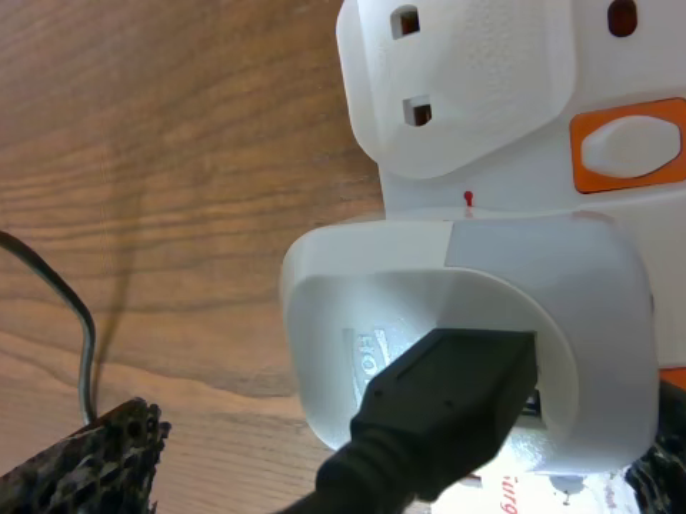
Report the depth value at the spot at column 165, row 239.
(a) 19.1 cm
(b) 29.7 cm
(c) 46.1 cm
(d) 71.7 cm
a
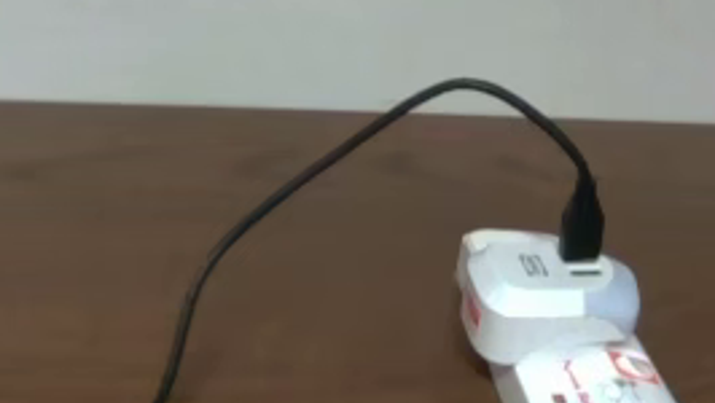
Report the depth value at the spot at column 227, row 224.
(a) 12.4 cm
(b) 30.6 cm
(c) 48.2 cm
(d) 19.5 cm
c
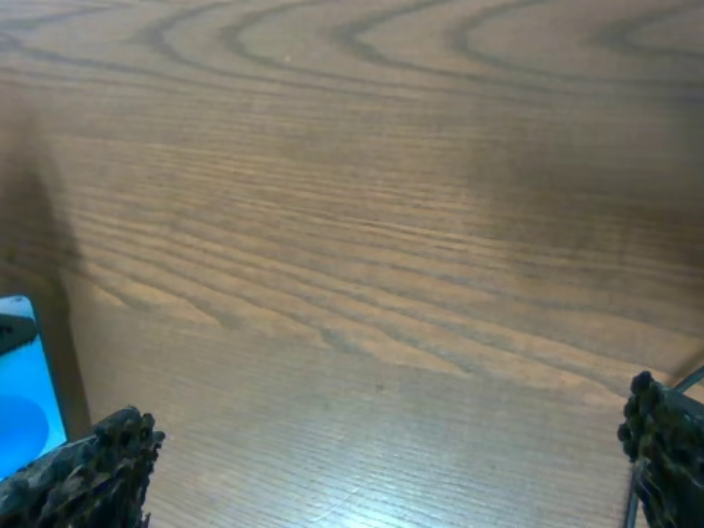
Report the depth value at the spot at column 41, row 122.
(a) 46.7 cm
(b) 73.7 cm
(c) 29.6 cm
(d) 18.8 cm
a
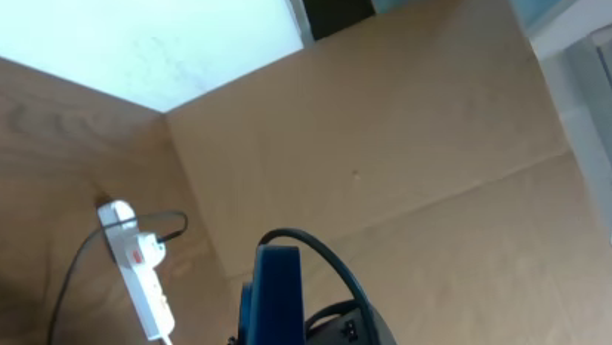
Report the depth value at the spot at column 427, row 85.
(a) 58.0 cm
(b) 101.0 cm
b
